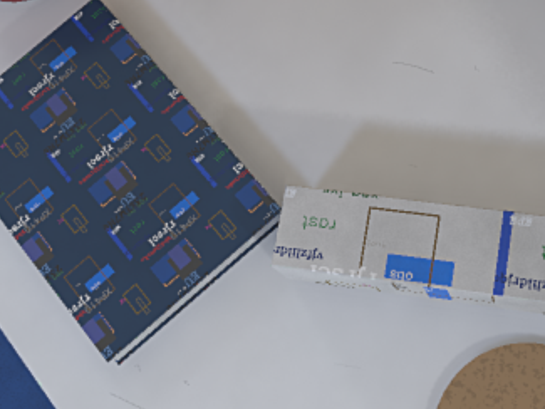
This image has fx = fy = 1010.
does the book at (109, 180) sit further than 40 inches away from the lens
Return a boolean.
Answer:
False
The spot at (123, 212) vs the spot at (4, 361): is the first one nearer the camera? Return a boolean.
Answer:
True
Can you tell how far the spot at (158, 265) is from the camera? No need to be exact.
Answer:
21 inches
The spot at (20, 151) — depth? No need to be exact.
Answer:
23 inches
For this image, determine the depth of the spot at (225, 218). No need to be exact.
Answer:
21 inches
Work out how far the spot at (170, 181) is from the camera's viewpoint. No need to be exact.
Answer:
22 inches
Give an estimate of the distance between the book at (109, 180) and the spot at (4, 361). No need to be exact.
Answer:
39 inches
